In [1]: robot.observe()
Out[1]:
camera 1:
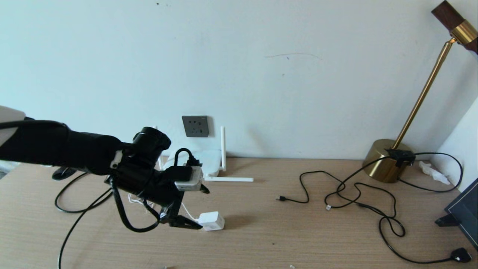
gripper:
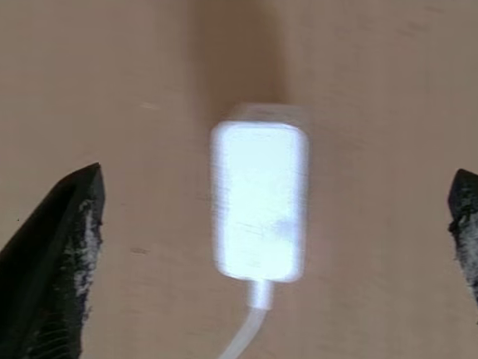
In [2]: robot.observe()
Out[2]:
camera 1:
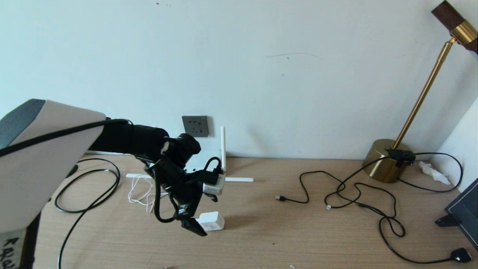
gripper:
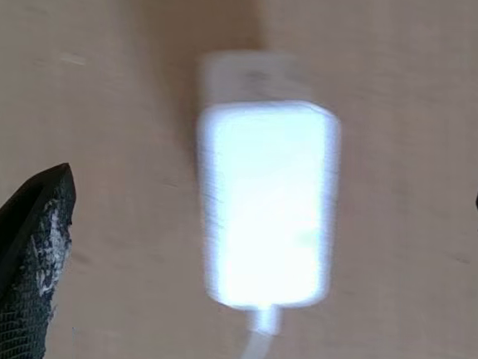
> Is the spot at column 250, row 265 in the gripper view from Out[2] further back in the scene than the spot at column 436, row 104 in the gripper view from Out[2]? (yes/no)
No.
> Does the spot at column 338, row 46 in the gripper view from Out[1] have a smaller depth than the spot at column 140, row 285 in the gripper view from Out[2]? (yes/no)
No.
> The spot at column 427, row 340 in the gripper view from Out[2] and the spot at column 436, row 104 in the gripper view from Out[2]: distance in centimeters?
~8.1 cm.
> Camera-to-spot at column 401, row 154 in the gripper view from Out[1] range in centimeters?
~22.2 cm.
